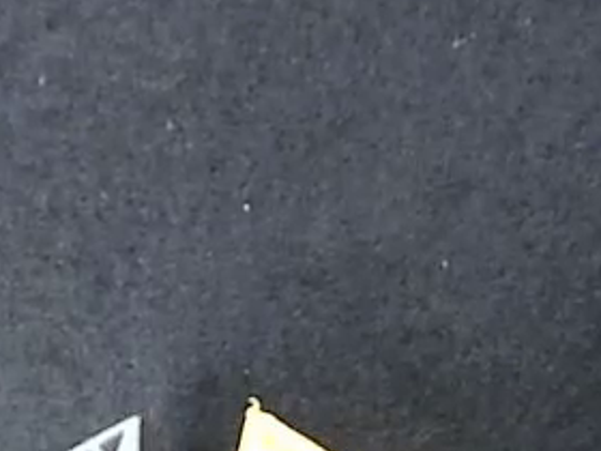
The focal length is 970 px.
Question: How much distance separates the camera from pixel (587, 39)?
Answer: Pixel (587, 39) has a depth from the camera of 4.8 in.

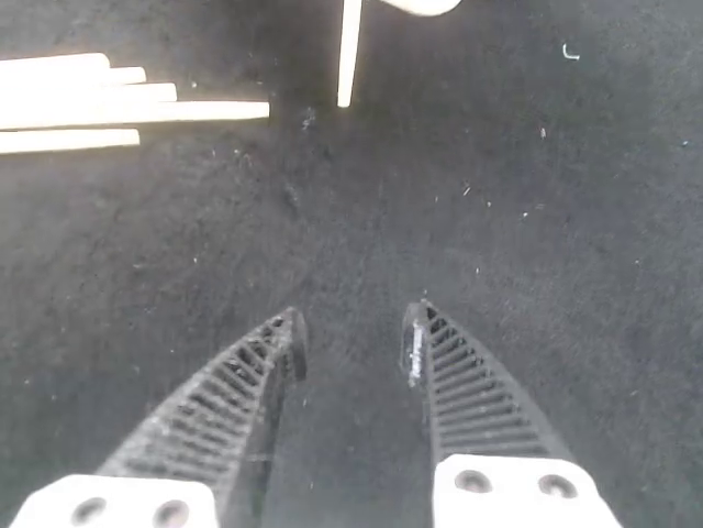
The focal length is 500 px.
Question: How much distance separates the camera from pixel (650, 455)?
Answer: Pixel (650, 455) has a depth from the camera of 3.8 in.

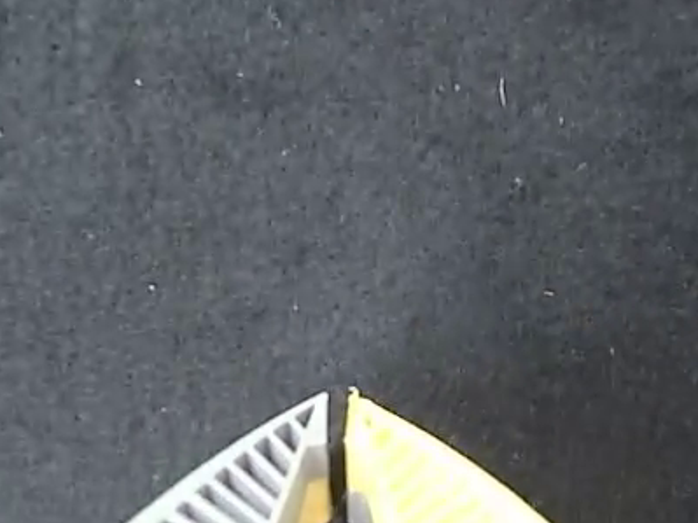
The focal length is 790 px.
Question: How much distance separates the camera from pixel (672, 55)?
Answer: Pixel (672, 55) has a depth from the camera of 5.1 in.

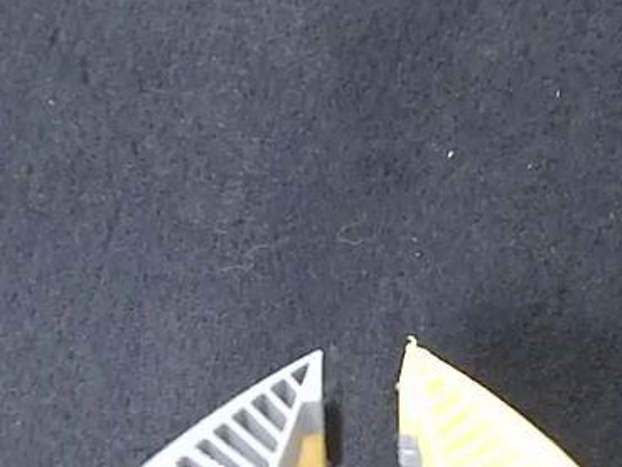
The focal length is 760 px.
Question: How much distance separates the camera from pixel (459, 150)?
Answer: Pixel (459, 150) has a depth from the camera of 5.8 in.

